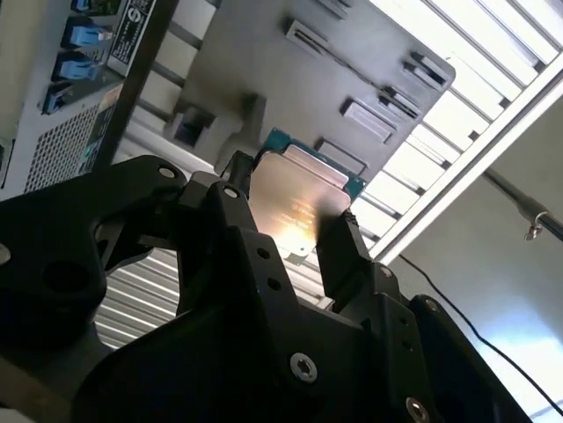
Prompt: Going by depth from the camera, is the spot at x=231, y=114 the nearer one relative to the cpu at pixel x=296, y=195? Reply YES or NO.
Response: NO

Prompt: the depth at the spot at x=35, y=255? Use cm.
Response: Approx. 6.2 centimetres

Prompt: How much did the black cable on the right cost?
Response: The photo can't tell me what the cable cost.

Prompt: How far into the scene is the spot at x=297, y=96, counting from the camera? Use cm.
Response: Approx. 33.7 centimetres

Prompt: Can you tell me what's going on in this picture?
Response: A black robotic gripper holds a computer chip with a shiny metal lid above a grey plastic tray on a slatted surface, with part of some computer hardware at the upper left.

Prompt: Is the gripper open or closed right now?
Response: Closed around an object

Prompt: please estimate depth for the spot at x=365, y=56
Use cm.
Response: Approx. 31.9 centimetres

